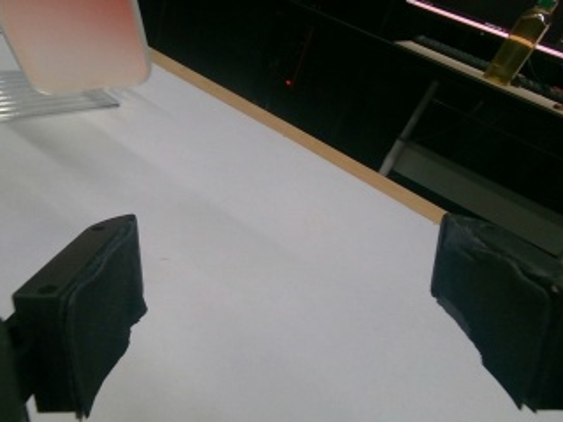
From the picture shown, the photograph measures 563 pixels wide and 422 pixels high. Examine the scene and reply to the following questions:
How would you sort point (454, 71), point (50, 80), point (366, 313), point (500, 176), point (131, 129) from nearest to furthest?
point (50, 80) → point (366, 313) → point (131, 129) → point (454, 71) → point (500, 176)

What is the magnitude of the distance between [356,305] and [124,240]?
0.704 ft

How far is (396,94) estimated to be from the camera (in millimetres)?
1671

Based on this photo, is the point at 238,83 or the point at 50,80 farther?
the point at 238,83

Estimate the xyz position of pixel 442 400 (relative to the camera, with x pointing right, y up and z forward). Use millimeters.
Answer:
(93, -110, 228)

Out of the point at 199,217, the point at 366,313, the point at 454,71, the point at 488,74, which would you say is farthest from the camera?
the point at 488,74

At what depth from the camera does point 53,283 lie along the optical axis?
2.40 inches

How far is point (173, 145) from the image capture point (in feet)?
1.188

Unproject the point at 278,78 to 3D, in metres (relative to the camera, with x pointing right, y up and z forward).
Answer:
(-0.017, 0.702, 2.021)

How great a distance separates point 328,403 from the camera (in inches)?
7.87

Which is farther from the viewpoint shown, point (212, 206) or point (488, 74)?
point (488, 74)

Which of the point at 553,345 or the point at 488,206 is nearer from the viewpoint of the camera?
the point at 553,345

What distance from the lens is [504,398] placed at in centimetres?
24.5

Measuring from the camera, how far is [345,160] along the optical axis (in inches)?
21.12

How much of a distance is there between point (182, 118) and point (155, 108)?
0.032 meters

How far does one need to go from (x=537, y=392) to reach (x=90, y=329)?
7.8 cm

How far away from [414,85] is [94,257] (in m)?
1.731

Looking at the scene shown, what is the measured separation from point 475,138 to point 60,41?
5.700ft

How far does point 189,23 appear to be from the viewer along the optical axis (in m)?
1.686

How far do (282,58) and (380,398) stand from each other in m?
1.975

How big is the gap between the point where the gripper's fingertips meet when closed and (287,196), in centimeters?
24.6

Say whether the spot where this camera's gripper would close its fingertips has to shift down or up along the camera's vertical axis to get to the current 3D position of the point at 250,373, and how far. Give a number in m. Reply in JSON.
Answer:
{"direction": "down", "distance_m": 0.078}

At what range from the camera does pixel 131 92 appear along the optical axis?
16.86 inches

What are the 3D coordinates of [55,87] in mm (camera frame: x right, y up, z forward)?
(-136, 75, 220)

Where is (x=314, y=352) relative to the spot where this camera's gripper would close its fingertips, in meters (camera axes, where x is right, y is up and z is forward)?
(0.018, -0.075, 0.110)

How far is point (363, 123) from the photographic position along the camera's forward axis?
1808 mm

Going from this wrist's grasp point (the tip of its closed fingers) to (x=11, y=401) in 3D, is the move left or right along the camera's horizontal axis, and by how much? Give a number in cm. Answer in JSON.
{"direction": "left", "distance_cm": 3.3}
